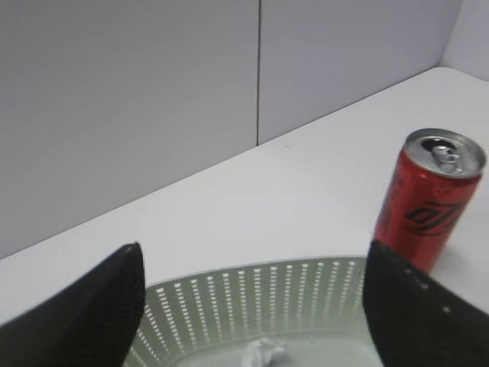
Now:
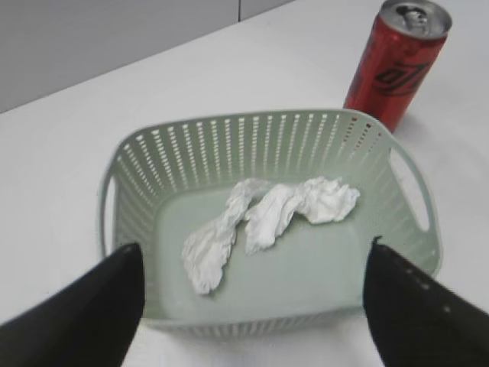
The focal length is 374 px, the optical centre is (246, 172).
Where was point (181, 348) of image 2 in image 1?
out of view
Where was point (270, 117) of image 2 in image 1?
[289, 266]
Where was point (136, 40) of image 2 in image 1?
[149, 174]
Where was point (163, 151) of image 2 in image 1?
[166, 310]
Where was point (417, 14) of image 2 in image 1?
[446, 149]
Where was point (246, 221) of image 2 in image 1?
out of view
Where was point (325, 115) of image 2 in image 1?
[352, 263]
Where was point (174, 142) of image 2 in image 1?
[179, 299]
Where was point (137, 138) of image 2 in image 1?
hidden
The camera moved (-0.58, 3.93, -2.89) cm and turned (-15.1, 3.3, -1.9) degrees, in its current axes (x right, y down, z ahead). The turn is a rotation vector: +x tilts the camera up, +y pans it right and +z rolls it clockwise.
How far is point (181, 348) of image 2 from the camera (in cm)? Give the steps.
In image 1: out of view, so can't triangulate
Depth ≈ 28.0 cm
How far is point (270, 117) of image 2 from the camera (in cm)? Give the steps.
In image 1: (289, 266)
Lens distortion: small
Corrected for the turn = (289, 266) rotated by (15.1, -3.3, 1.9) degrees = (265, 166)
Parallax in y = 166 − 117 = 49 px
Pixels from centre = 166 − 172 = -6 px
Depth = (focal length × move down − pixels from centre × move ahead) / parallax = (374 × 3.93 − (-6) × (-2.89)) / 49 = (1469.82 − 17.34) / 49 = 1452.48 / 49 = 29.6 cm
